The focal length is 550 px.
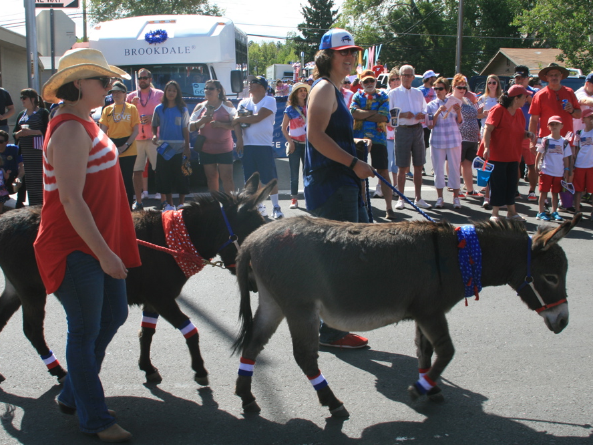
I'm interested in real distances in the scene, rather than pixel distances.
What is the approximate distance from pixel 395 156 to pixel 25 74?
2206 centimetres

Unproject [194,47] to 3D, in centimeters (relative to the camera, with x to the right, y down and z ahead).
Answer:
(-236, -404, 1274)

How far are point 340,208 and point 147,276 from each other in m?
1.44

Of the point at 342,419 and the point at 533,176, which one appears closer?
the point at 342,419

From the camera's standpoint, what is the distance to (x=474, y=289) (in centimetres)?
330

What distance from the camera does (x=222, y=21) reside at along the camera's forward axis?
13.3 meters

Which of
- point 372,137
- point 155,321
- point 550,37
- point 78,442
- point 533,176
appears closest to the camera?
point 78,442

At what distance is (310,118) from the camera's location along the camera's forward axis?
3848mm

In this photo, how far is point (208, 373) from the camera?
386 cm

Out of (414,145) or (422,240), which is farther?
(414,145)

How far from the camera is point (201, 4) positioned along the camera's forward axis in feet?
199

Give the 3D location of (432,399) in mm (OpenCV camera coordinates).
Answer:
(851, 1106, 3452)

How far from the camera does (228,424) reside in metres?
3.25

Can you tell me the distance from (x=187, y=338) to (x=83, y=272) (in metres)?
1.05

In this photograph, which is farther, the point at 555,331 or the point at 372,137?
the point at 372,137

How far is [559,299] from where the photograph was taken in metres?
3.31

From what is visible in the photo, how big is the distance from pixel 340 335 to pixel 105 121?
19.0 ft

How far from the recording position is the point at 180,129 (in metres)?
8.72

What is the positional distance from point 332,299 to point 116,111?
246 inches

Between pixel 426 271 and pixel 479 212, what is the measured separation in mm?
5998

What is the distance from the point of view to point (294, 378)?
3.80 meters

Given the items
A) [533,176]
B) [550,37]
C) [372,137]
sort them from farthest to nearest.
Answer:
[550,37] > [533,176] > [372,137]

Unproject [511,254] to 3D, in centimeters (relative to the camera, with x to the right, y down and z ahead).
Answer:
(130, 19, 333)
